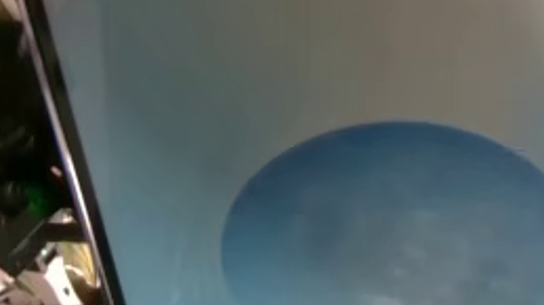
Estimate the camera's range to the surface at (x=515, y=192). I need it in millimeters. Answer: 67 mm
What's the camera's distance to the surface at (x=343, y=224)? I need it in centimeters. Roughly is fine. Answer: 7 cm
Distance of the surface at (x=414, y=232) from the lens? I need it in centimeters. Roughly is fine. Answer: 7 cm
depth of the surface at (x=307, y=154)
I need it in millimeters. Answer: 69 mm
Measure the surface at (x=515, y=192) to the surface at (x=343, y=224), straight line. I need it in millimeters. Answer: 19 mm
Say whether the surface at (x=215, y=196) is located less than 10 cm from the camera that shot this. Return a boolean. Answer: true
